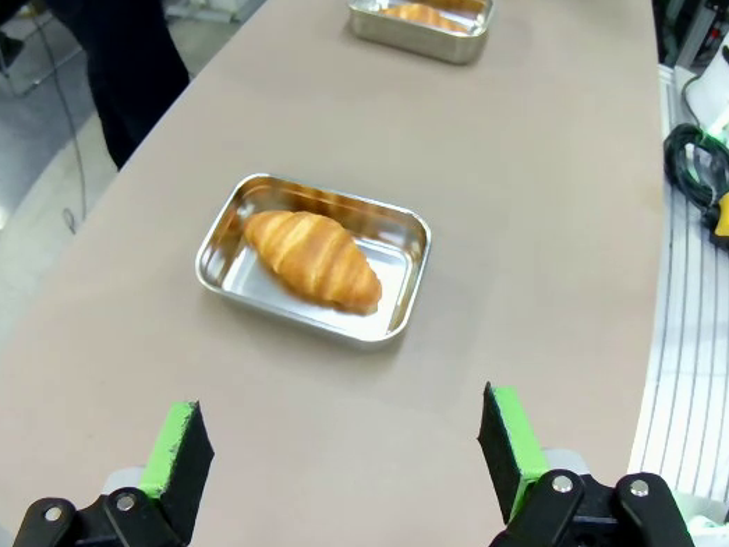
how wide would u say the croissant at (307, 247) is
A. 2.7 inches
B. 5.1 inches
A. 2.7 inches
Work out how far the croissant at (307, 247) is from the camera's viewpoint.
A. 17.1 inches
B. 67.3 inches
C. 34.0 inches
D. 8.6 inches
A. 17.1 inches
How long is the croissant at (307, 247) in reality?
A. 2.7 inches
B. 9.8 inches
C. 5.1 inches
C. 5.1 inches
